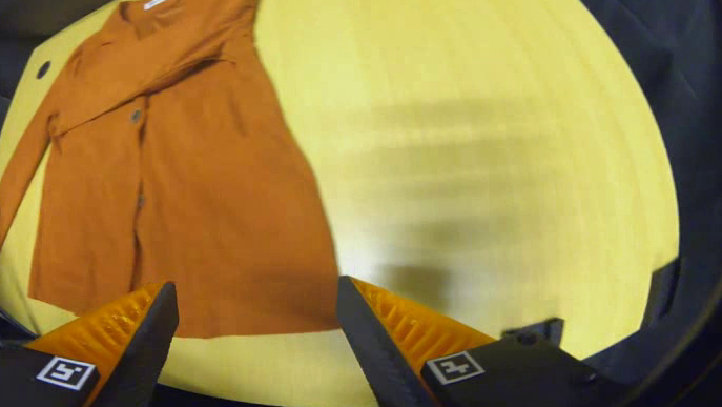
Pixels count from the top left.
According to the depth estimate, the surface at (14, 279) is 350 mm from the camera.
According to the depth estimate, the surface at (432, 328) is 113 mm from the camera.
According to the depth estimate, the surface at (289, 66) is 346 mm from the camera.
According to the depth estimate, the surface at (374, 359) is 108 mm from the camera.
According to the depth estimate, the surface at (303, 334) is 277 mm from the camera.
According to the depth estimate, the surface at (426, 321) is 118 mm from the camera.
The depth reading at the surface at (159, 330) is 106 mm.
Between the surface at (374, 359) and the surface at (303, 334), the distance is 190 mm.
